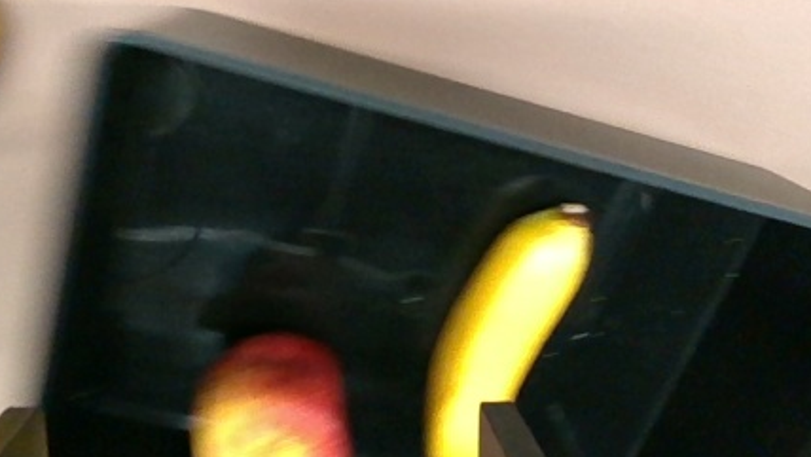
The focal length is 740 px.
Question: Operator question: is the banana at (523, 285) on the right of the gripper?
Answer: yes

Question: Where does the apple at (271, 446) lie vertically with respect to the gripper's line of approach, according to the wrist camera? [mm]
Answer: 89 mm down

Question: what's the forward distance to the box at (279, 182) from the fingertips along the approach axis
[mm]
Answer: 188 mm

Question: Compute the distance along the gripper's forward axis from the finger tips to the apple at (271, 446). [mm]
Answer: 159 mm

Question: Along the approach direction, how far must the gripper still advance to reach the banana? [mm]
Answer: 164 mm

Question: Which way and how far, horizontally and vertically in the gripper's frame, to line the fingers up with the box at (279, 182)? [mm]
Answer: 6 mm left / 27 mm up

